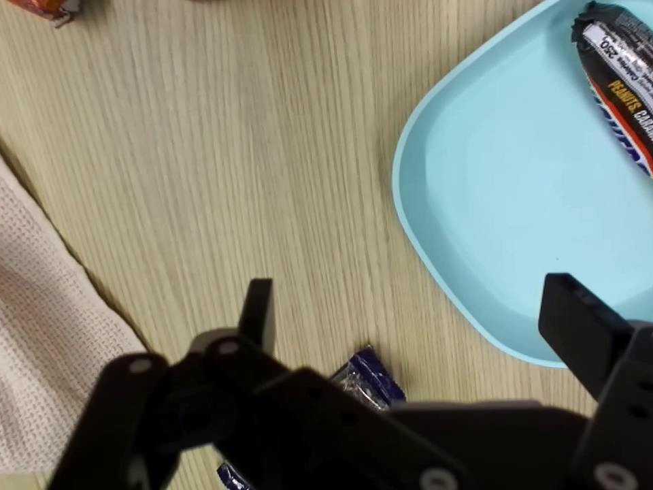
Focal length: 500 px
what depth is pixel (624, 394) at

About 8.8 centimetres

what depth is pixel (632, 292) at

About 29.4 centimetres

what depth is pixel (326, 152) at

About 29.0 centimetres

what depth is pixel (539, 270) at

About 29.8 centimetres

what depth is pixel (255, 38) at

About 27.2 centimetres

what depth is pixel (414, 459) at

About 7.3 centimetres

